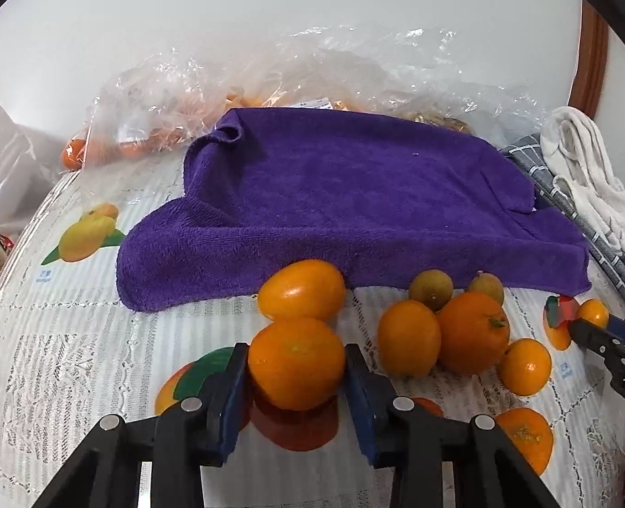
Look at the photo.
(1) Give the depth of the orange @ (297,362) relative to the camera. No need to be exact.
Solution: About 9 cm
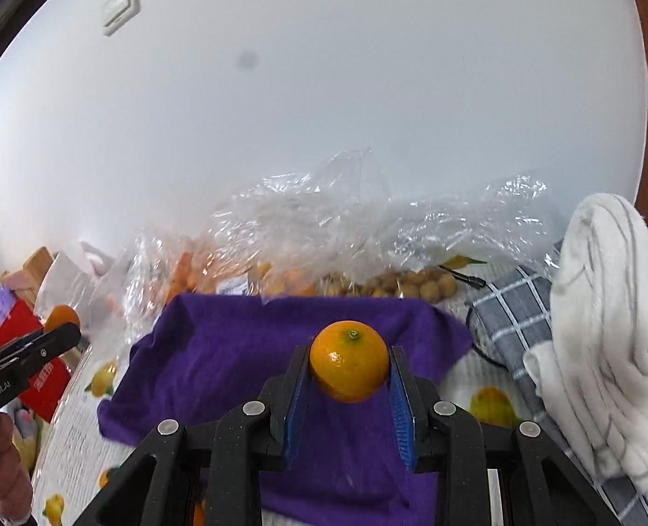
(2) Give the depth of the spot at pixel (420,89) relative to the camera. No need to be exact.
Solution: About 27 cm
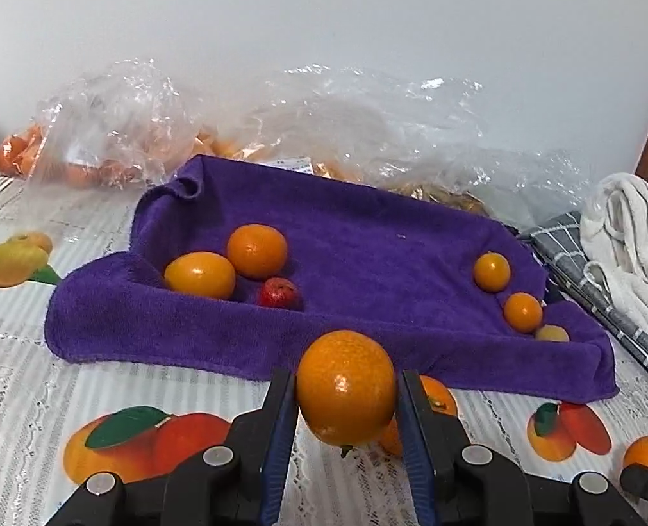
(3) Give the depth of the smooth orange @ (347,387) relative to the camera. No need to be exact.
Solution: About 11 cm
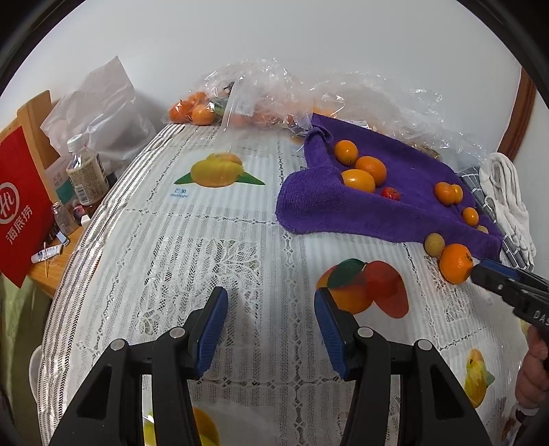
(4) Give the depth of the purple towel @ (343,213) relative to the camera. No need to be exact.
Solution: About 16 cm
